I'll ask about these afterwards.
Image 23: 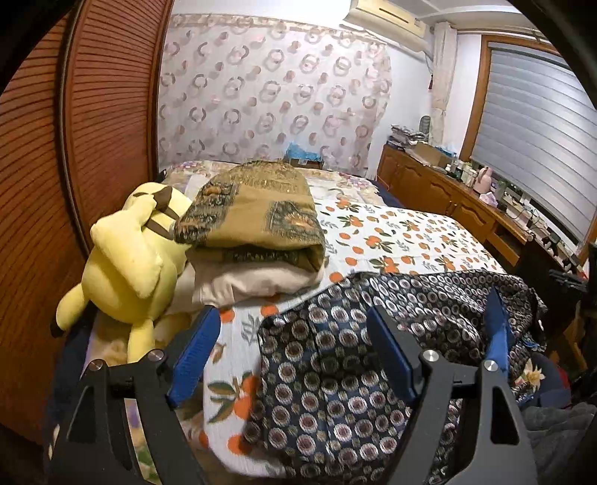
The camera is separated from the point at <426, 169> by 153.9 centimetres.
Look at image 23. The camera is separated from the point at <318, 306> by 21.5 centimetres.
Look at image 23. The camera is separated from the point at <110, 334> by 36.5 centimetres.
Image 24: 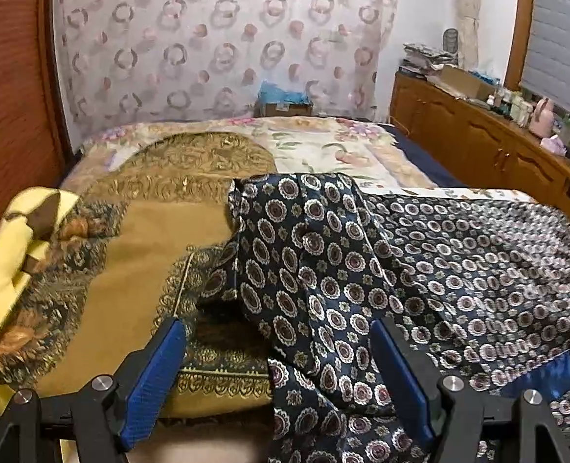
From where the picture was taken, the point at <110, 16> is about 120.2 centimetres away.
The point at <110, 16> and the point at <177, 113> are 80.8 centimetres apart.
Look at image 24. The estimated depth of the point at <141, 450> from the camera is 10.9 centimetres.
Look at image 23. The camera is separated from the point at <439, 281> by 31.7 centimetres.
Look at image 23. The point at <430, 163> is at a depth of 156.3 centimetres.
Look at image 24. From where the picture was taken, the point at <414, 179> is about 96.8 centimetres away.
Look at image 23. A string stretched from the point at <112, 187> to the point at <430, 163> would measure 211.2 centimetres.
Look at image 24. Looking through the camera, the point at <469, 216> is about 33.7 centimetres away.
